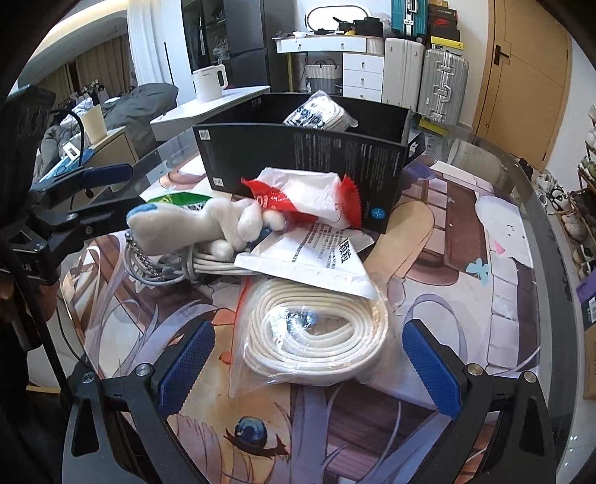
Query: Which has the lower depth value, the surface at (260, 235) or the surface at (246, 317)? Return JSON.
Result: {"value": "surface at (246, 317)"}
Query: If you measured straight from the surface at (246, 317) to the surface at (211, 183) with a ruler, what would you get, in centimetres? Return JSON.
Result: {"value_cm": 16}
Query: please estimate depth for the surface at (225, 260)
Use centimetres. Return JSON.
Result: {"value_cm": 13}
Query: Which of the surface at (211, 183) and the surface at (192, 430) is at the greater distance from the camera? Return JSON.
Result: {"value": "surface at (211, 183)"}
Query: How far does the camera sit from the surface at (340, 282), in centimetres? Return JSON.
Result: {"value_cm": 10}
